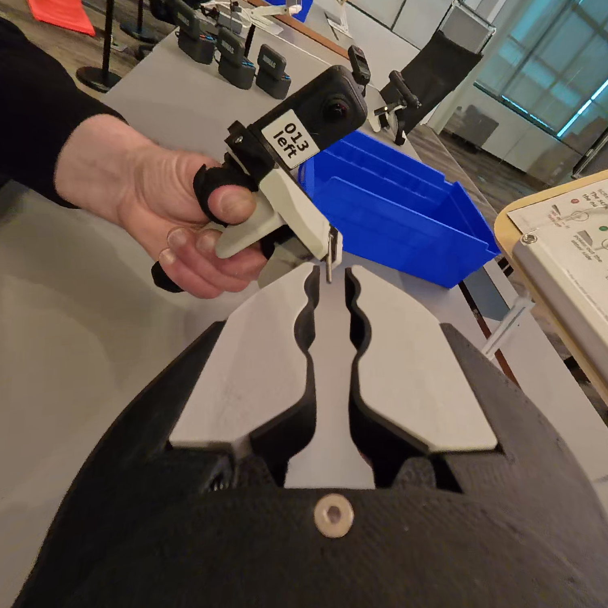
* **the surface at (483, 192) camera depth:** 3.73 meters
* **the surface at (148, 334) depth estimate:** 0.28 meters
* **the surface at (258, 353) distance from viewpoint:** 0.09 meters
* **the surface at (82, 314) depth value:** 0.27 meters
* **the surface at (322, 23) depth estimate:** 1.85 meters
